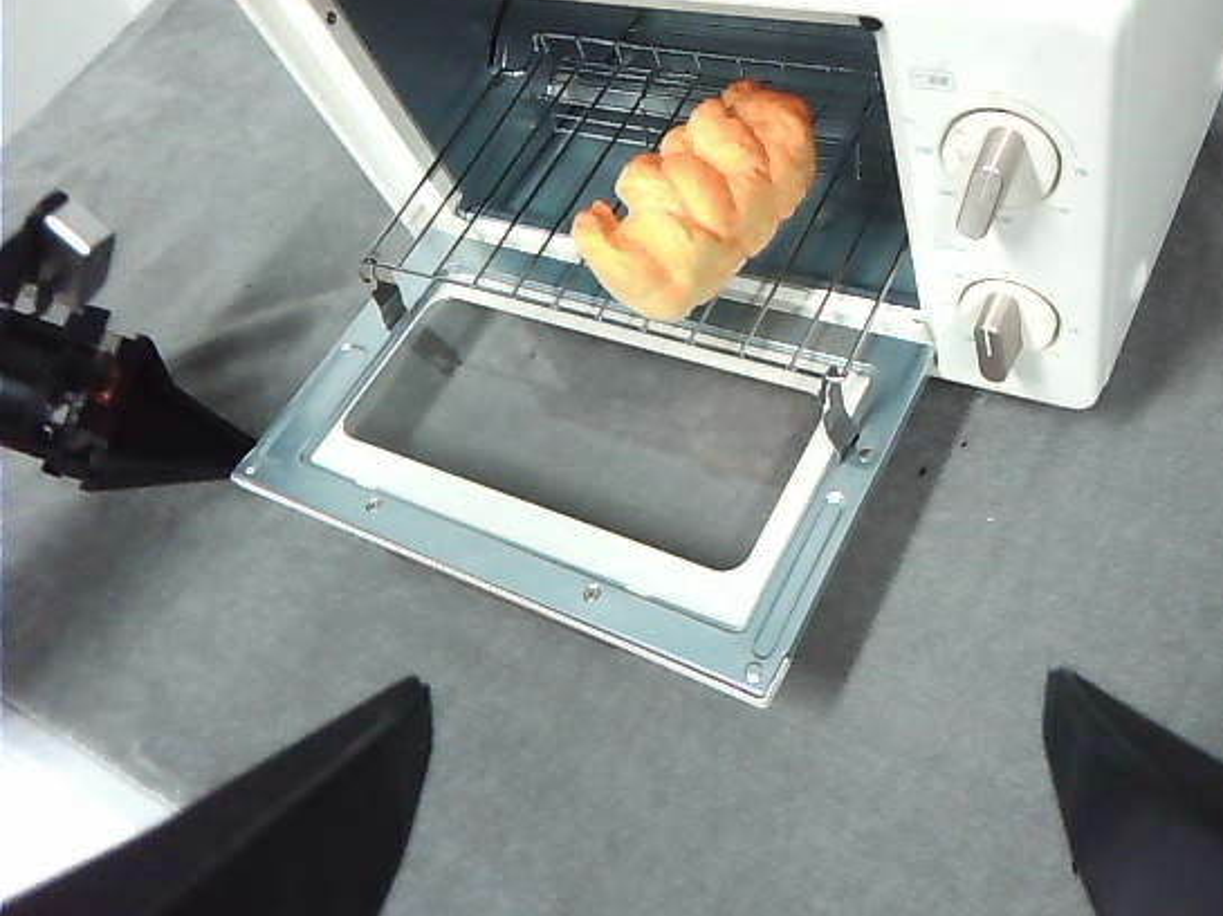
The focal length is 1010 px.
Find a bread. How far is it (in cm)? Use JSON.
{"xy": [730, 173], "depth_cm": 38.6}
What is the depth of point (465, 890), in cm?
38.7
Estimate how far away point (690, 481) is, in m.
0.46
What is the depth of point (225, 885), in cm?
8.1
